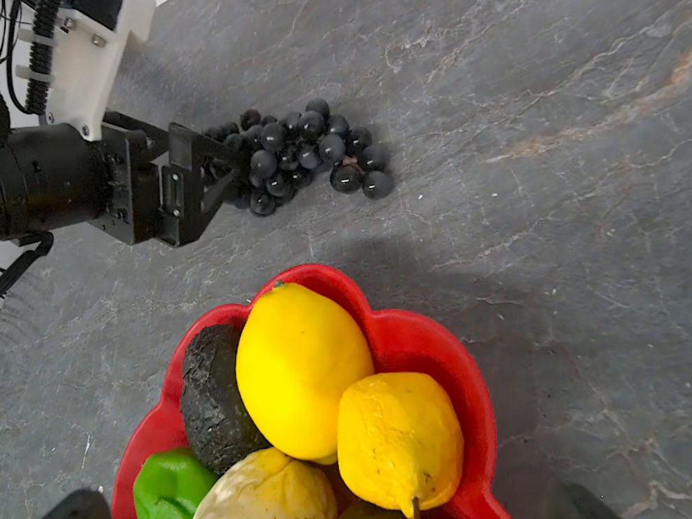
Q1. Which of the lemon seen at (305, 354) or the dark avocado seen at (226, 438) leaves more empty space between itself and the bottom of the image?
A) the lemon
B) the dark avocado
A1. A

Q2. If the gripper is at the image centre, which way, left or right, must it move in the image to reach the dark avocado?
A) left
B) right
A2. A

Q3. If a loop walks image rows from top to bottom, which of the lemon or the dark avocado does it hit last?
A) the dark avocado
B) the lemon
A3. A

